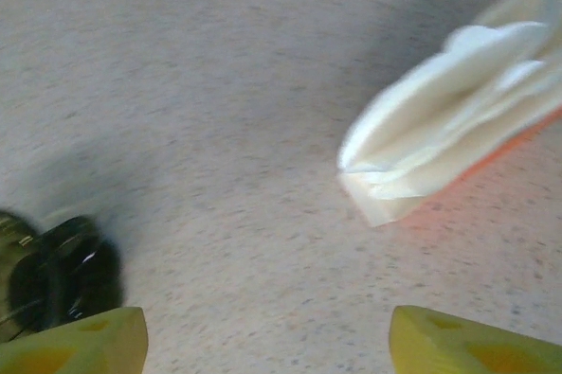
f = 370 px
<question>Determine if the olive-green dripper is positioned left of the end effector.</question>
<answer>Yes.</answer>
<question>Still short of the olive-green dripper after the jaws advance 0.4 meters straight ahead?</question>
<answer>No.</answer>
